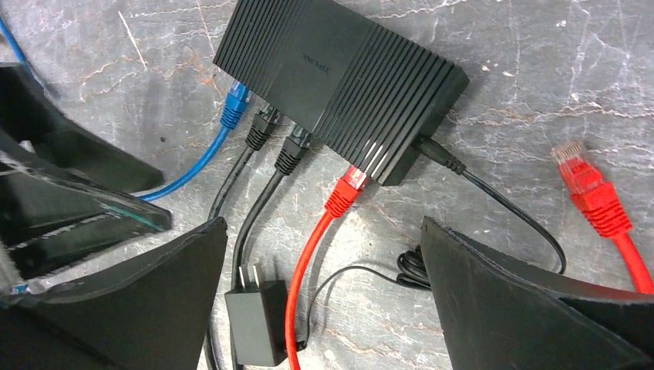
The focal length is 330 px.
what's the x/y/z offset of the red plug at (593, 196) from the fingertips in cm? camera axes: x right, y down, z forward (11.4, -1.3, -1.1)
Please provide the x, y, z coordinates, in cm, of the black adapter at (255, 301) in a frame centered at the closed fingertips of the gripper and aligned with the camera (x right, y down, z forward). (-4.3, 5.6, 6.1)
